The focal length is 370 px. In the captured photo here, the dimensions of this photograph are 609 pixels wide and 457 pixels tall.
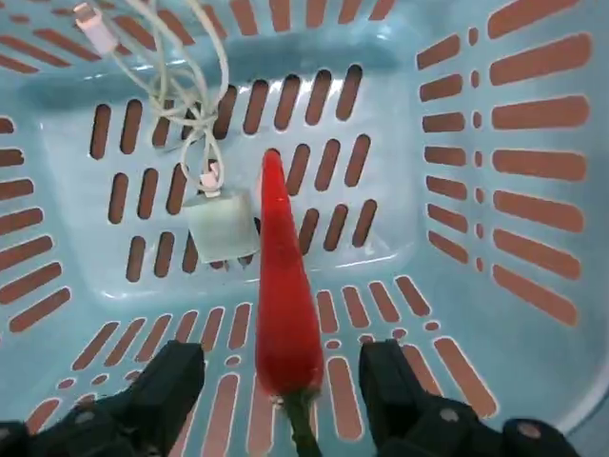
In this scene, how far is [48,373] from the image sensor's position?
8.40 inches

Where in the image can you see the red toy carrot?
[284,305]

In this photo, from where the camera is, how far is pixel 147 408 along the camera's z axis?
9.6cm

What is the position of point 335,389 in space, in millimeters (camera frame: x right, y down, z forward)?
(14, 76, 178)

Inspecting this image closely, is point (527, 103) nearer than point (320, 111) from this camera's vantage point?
Yes

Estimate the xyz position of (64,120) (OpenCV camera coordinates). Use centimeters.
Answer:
(-16.7, -7.7, 25.0)

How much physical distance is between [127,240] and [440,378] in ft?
0.756

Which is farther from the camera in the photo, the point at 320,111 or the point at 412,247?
the point at 412,247

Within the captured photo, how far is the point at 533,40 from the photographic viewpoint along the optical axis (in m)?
0.137

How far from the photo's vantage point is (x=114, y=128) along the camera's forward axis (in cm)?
25.4

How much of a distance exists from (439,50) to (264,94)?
0.377 ft

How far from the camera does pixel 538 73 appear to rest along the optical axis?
0.454 feet

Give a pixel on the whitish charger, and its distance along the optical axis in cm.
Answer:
[221,227], 24.9 cm

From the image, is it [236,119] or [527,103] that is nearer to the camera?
[527,103]

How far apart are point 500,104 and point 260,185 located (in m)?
0.160

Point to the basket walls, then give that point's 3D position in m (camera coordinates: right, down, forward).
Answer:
(496, 190), at (0.092, -0.020, 0.178)

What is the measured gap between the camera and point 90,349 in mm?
236

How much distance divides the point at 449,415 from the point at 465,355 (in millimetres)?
105

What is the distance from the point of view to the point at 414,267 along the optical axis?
270mm

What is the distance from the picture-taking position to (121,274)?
0.917ft
